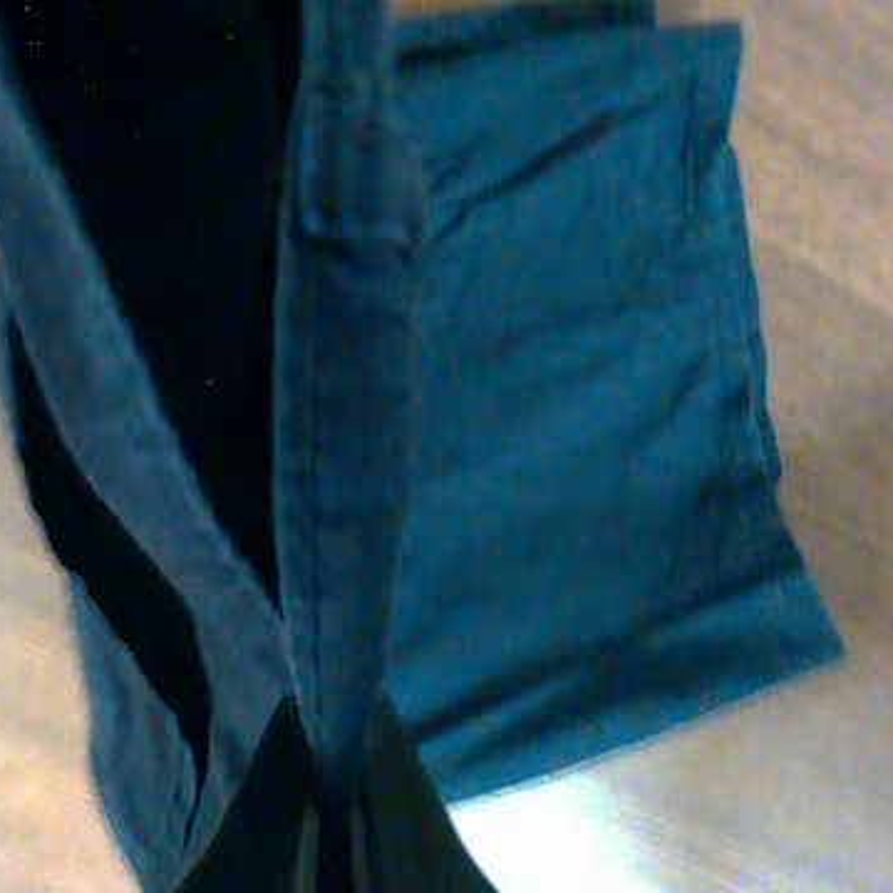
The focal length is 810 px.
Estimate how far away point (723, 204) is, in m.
0.32
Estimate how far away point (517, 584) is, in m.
0.33
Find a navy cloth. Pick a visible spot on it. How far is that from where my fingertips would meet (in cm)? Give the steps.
Where the fingertips would meet: pixel (335, 734), depth ~ 9.5 cm
Navy cloth: pixel (517, 524), depth ~ 33.0 cm
Ahead = object depth - fingertip depth = 33.0 - 9.5 = 23.5 cm
Right of the fingertips ~ 7.2 cm
Down from the fingertips ~ -0.3 cm
Straight-line distance = sqrt(ahead**2 + right**2 + down**2) = sqrt(23.5**2 + 7.2**2 + (-0.3)**2) = 24.6 cm
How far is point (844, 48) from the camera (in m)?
0.32
